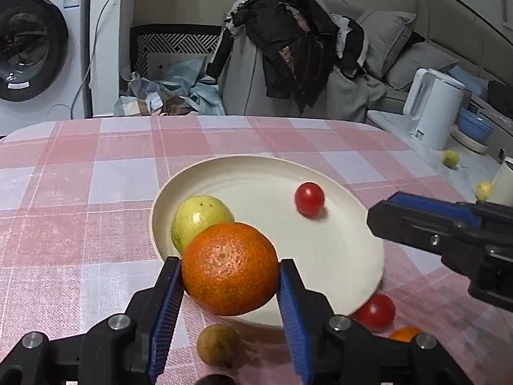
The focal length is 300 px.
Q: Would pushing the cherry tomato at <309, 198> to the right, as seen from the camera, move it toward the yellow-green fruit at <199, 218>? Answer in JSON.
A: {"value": "no"}
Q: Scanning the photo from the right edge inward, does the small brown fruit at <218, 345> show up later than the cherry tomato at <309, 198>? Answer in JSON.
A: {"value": "yes"}
